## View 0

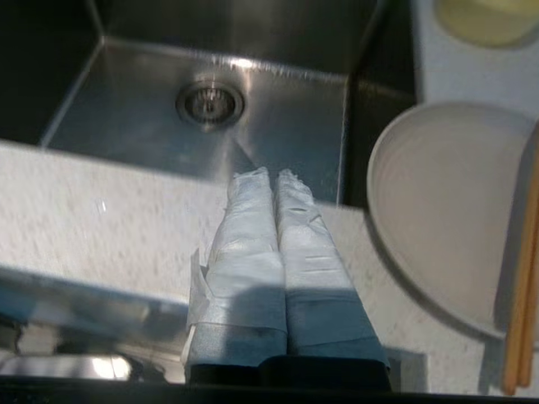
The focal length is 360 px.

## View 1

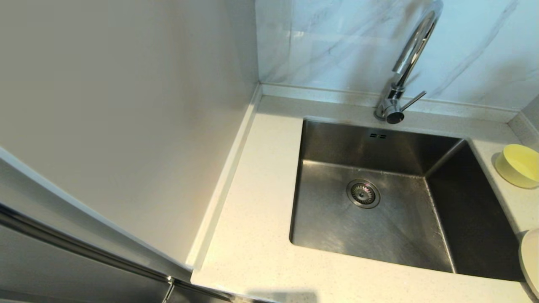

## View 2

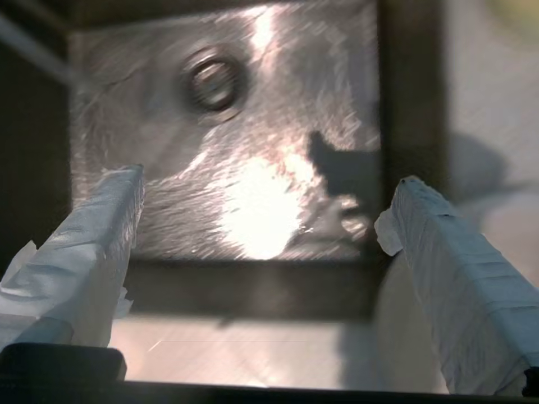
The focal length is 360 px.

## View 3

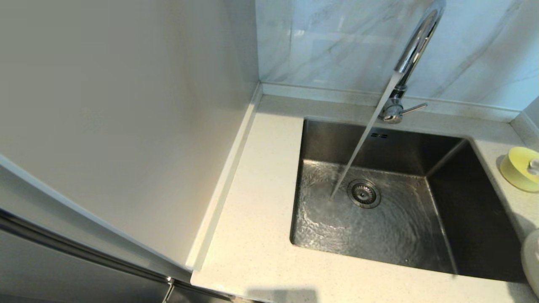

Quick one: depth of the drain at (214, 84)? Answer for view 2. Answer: 558mm
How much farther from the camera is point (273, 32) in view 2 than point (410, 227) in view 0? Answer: 263mm
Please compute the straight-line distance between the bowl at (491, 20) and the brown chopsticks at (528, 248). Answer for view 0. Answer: 242mm
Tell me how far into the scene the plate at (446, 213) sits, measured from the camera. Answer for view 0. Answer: 293mm
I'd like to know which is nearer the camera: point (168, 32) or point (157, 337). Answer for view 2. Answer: point (157, 337)
